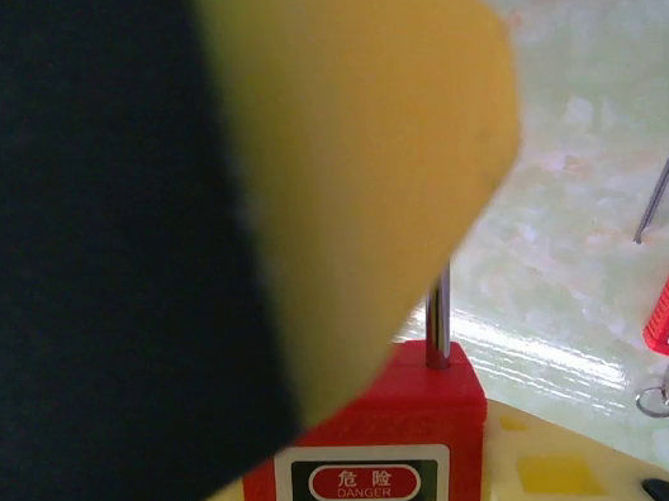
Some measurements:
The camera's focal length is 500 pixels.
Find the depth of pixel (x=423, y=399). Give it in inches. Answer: It's roughly 2.9 inches from the lens.
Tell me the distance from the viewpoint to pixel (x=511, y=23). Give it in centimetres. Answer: Looks like 24.3 centimetres.
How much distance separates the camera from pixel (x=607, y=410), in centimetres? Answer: That's 27.5 centimetres.
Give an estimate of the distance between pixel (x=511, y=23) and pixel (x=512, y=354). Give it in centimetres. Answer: They're about 18.3 centimetres apart.
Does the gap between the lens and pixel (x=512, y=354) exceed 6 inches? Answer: Yes
